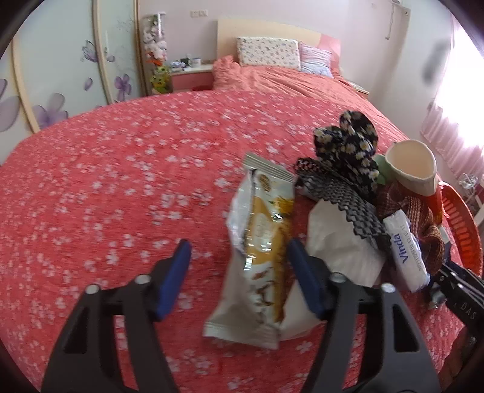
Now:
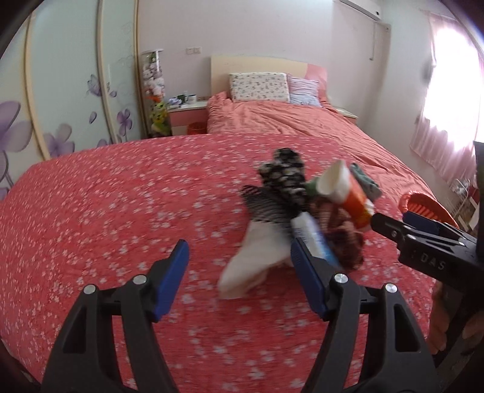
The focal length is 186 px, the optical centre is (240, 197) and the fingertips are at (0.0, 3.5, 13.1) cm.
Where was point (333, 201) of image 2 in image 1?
[420, 195]
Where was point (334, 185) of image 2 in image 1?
[429, 174]
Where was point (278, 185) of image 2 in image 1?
[349, 162]
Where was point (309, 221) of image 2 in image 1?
[407, 224]
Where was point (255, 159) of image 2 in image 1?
[290, 123]
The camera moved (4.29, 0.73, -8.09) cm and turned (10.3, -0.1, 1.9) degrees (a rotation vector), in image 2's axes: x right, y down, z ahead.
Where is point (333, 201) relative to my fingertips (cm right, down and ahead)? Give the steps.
Match in image 1: (420, 195)
Lens distortion: too large to triangulate
Depth ≈ 17.2 cm
Right of the camera ≈ 9.4 cm
Down from the camera ≈ 0.4 cm
From the fingertips = (right, down, depth) - fingertips = (9.4, 0.4, 17.2) - (0.0, 3.5, 13.1) = (9.4, -3.1, 4.1) cm
Between the fingers? no
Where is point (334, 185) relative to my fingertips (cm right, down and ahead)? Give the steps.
Match in image 1: (429, 174)
Lens distortion: too large to triangulate
Depth ≈ 17.3 cm
Right of the camera ≈ 9.6 cm
Down from the camera ≈ -1.2 cm
From the fingertips = (right, down, depth) - fingertips = (9.6, -1.2, 17.3) - (0.0, 3.5, 13.1) = (9.6, -4.7, 4.2) cm
Between the fingers? no
